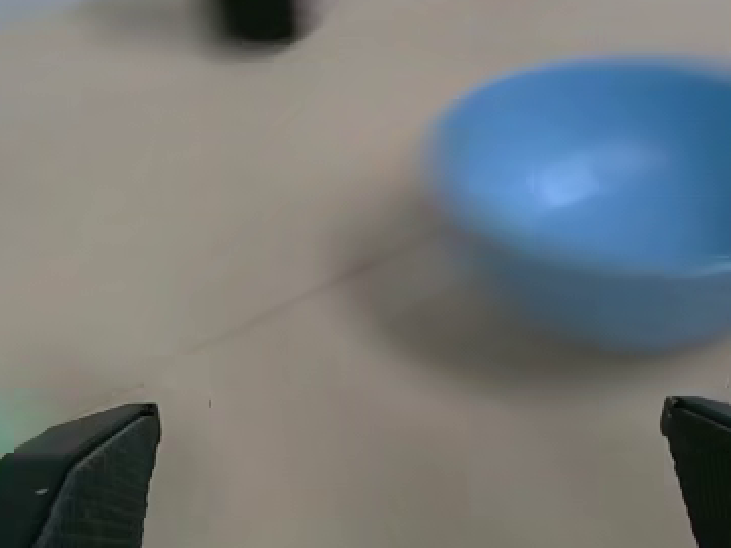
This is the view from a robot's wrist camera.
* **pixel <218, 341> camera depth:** 12 in
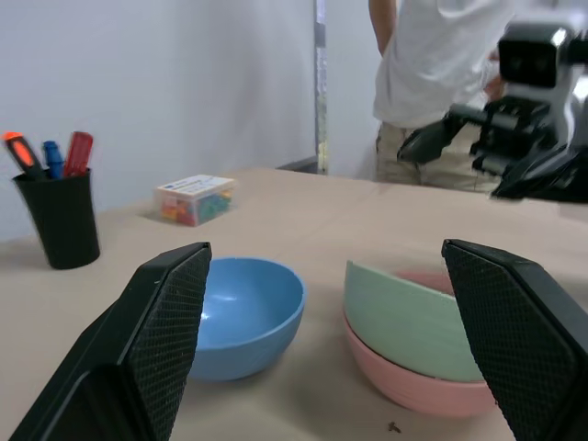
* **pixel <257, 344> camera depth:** 10 in
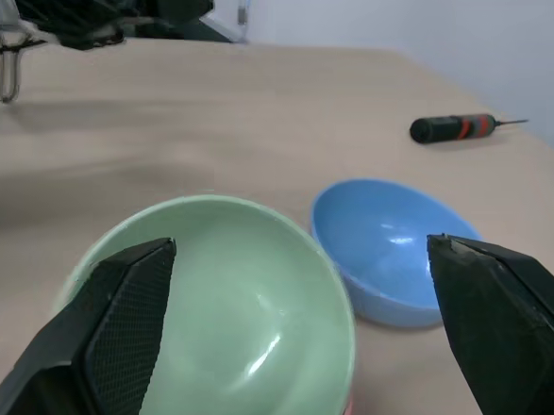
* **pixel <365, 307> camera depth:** 9 in
